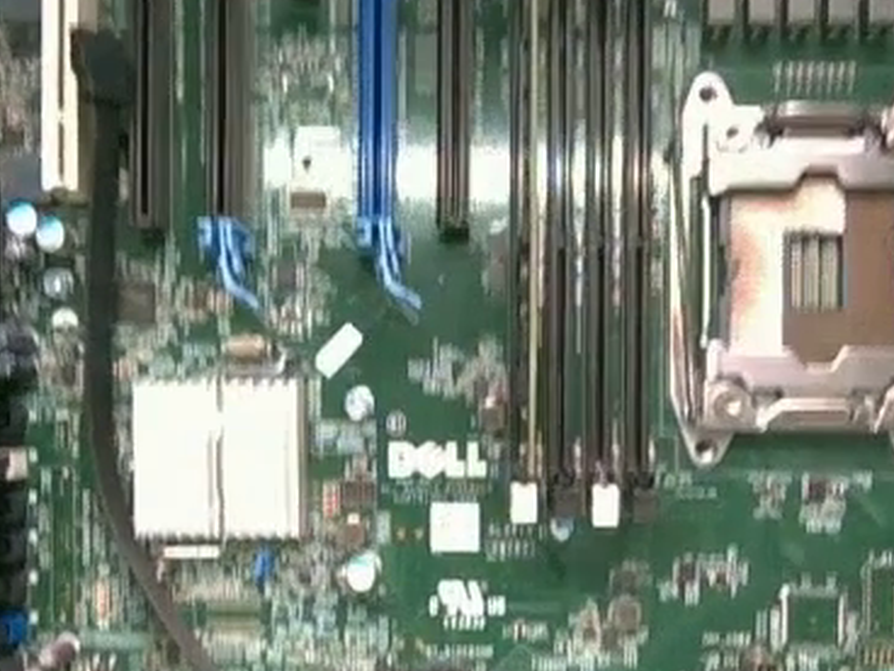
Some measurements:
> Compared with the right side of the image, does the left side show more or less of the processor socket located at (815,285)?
Less
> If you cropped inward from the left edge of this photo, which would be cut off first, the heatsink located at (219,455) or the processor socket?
The heatsink
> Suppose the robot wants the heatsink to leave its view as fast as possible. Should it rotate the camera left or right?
Right
